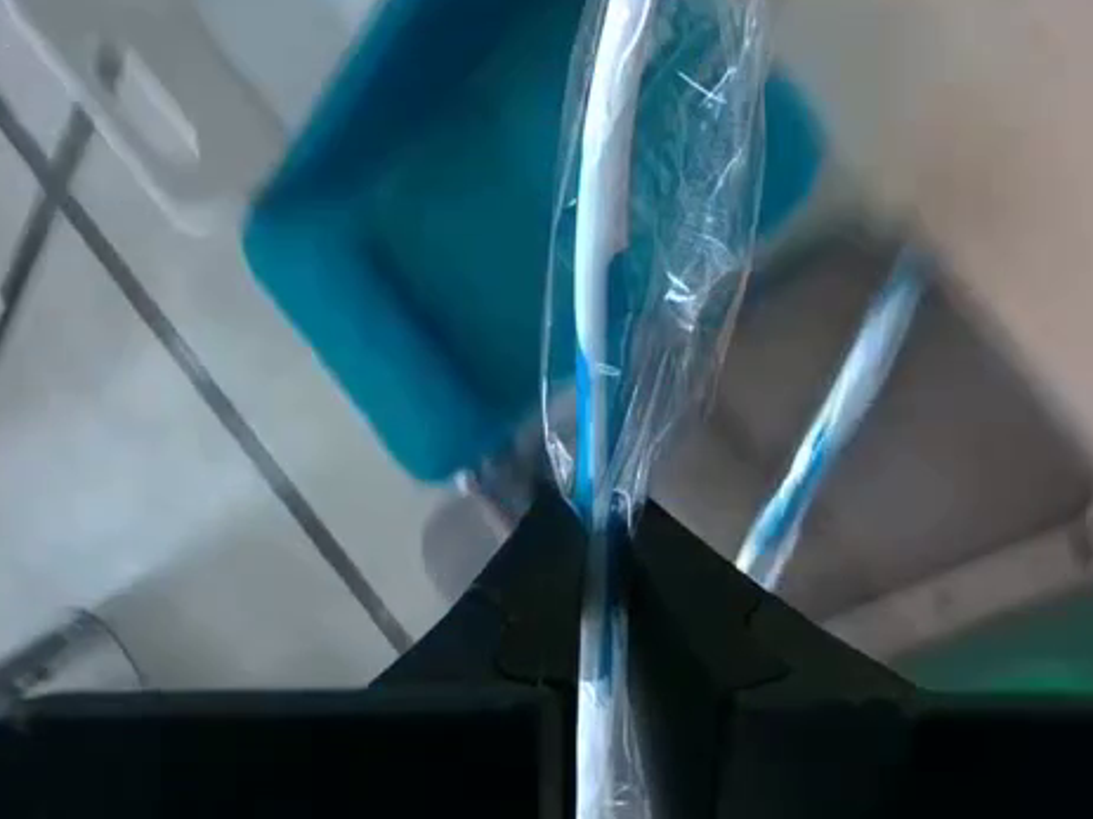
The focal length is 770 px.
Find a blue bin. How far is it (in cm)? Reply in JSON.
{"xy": [404, 208], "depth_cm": 32.4}
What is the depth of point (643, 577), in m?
0.081
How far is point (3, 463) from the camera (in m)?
2.674
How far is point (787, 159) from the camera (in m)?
0.250
